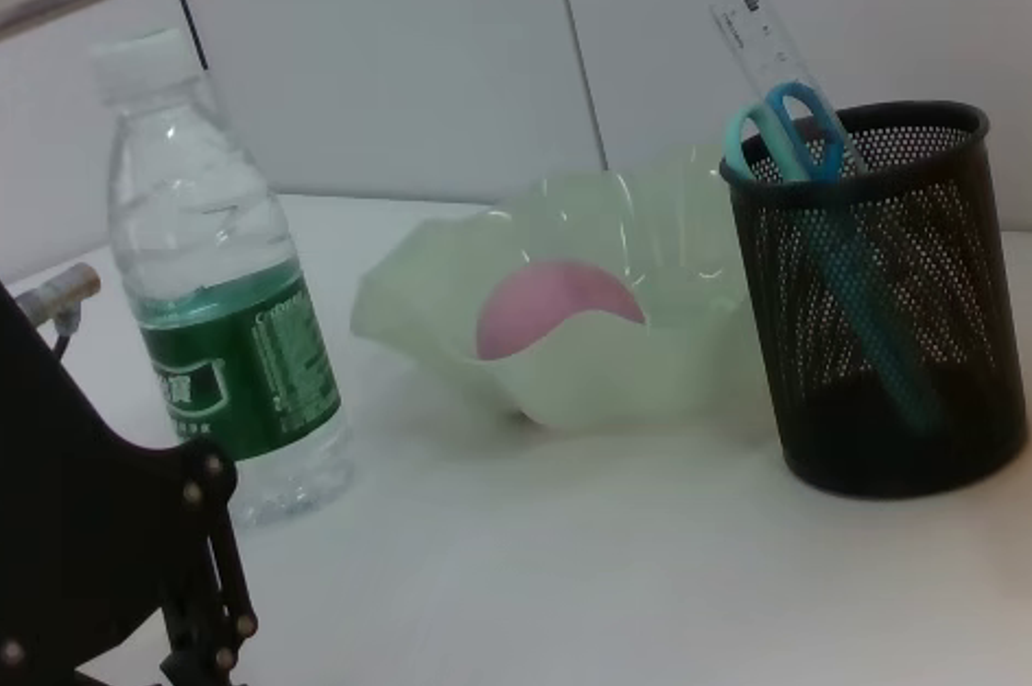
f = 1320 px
[request] please estimate depth for the pen holder
Give it in inches. No need to be exact. Answer in a sentence.
[reply] The pen holder lies at roughly 15 inches from the camera.
[request] How far does the bottle lie from the point of view of this shot? Give it in inches. No need to be exact. Answer in a sentence.
[reply] The estimated depth of the bottle from the camera is 18 inches.
[request] Give me the longest visible dimension of the bottle. Give it in inches. No need to be exact. Answer in a sentence.
[reply] Measured along its longest side, the bottle is about 7 inches.
[request] Camera-to-ruler range? Give it in inches. No need to be exact. Answer in a sentence.
[reply] The estimated depth of the ruler from the camera is 17 inches.
